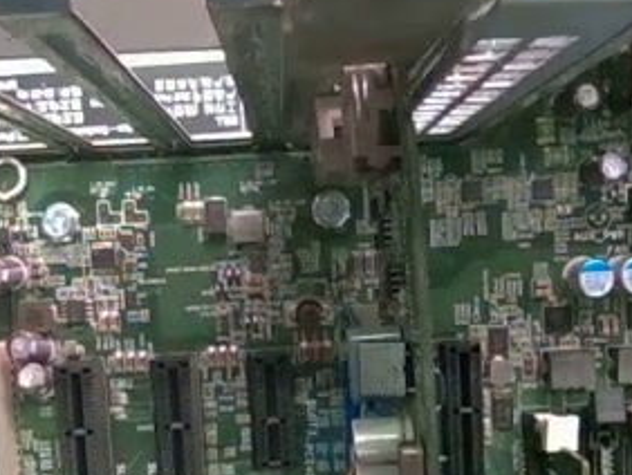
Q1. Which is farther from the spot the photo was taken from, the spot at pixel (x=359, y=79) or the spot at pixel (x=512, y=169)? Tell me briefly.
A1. The spot at pixel (x=512, y=169) is the farther one.

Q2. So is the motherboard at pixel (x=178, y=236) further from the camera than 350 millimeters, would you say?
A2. no

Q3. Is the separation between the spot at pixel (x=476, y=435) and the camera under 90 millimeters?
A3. no

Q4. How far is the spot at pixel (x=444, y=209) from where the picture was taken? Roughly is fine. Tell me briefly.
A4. It's about 195 millimeters away.

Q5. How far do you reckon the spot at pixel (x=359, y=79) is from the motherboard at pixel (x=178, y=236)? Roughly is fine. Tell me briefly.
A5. Estimated: 79 millimeters.

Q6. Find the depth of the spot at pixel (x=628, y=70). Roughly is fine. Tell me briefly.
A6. The camera is 181 millimeters from the spot at pixel (x=628, y=70).

